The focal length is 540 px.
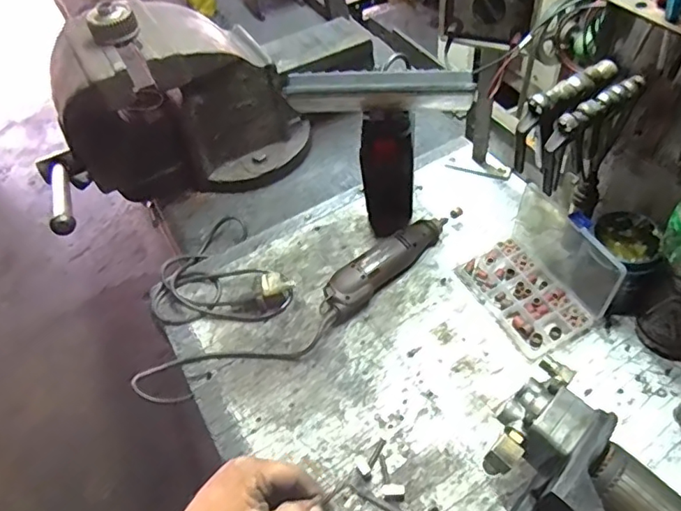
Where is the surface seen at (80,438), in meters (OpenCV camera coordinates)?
(-0.716, 0.505, 1.543)

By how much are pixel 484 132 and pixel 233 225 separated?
1.425 feet

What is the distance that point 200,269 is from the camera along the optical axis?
0.84 meters

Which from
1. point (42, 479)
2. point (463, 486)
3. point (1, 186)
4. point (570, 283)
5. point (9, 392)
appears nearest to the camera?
point (463, 486)

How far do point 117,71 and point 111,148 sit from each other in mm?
150

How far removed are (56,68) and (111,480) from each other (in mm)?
1162

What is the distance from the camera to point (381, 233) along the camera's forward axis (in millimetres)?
814

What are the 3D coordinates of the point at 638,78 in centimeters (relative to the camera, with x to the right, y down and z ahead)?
(32.2, -19.2, 57.0)

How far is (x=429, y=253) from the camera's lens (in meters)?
0.80

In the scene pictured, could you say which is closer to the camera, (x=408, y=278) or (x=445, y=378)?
(x=445, y=378)

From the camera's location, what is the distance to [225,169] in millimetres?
954

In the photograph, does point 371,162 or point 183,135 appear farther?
point 183,135

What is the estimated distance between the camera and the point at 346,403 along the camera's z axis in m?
0.66

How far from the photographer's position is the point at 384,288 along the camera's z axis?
758mm

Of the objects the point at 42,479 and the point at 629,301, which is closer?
the point at 629,301

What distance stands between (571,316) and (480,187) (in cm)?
28.2

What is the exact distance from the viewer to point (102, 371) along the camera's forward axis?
186.9cm

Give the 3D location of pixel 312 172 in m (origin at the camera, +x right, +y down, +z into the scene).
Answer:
(-0.051, -0.151, 0.982)

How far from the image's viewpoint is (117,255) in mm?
2058

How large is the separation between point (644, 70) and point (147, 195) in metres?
0.76

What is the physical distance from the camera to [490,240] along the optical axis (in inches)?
32.06

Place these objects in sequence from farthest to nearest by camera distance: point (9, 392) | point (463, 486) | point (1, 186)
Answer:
point (1, 186) → point (9, 392) → point (463, 486)

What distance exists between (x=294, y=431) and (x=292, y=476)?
0.721ft
